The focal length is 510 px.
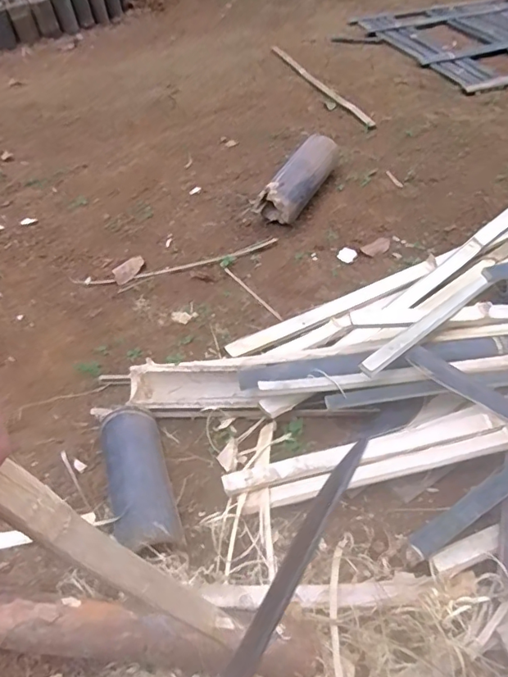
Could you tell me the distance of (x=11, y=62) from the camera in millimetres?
2090

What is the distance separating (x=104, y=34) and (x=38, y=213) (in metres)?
1.27

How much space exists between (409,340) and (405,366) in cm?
5.9

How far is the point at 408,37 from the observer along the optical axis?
6.893ft

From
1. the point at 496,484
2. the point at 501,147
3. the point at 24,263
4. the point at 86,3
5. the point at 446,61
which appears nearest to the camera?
the point at 496,484

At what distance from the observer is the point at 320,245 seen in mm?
1234

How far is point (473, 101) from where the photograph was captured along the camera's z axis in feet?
5.61

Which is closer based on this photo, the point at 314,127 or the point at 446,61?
the point at 314,127

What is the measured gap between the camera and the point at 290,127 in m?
1.58

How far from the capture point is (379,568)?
69.8cm

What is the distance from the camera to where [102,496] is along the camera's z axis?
2.623ft

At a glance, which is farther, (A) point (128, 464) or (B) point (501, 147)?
(B) point (501, 147)

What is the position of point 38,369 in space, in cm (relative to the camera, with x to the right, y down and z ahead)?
(-41.8, 6.0, 99.2)

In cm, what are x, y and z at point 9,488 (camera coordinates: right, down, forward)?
(-13.1, 8.0, 27.3)

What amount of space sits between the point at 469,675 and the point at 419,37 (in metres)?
2.26

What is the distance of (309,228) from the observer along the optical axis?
4.146ft

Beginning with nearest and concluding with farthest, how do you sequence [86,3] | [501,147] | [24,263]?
[24,263] < [501,147] < [86,3]

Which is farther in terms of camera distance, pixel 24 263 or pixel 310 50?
pixel 310 50

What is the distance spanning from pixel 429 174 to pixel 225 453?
1008mm

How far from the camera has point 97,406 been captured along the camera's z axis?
3.004 ft

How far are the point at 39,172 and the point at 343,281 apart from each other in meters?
0.97

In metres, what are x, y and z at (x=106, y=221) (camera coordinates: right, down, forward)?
(-0.381, -0.302, 1.323)

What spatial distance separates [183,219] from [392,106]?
860 millimetres
